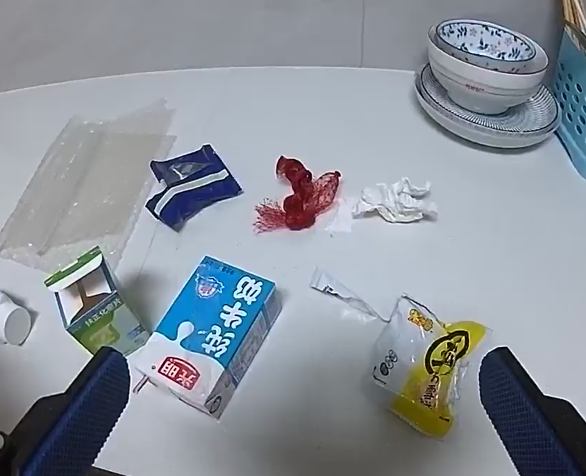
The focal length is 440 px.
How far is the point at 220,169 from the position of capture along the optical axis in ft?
1.437

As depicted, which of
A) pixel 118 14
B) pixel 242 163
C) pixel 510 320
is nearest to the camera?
pixel 510 320

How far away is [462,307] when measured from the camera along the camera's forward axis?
34.3cm

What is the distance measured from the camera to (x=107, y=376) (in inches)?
3.72

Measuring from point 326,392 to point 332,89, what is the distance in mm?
399

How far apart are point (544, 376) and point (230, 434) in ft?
0.813

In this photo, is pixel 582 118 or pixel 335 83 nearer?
pixel 582 118

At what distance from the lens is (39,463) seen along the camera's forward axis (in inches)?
2.44

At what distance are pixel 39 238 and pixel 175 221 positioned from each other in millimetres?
169

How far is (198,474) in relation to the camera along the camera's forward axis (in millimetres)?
273

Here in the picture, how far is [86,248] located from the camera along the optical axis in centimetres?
40.9

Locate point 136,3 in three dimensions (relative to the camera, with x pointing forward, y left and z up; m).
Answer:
(0.529, 0.227, 0.335)

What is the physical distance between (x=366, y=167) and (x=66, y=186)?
351mm

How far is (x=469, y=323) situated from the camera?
30.6 centimetres

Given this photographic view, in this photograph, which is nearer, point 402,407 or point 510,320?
point 402,407

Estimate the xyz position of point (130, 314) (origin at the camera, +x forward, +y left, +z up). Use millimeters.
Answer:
(307, 122, -57)

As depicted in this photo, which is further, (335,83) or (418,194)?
(335,83)

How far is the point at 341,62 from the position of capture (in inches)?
22.87

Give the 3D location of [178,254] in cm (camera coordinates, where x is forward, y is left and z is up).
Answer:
(39.7, 10.7, -1.6)

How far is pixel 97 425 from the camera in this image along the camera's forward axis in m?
0.087

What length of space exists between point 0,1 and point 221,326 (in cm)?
65.5

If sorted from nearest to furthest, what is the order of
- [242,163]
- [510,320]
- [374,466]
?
[374,466] < [510,320] < [242,163]

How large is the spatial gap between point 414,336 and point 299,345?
0.090 m
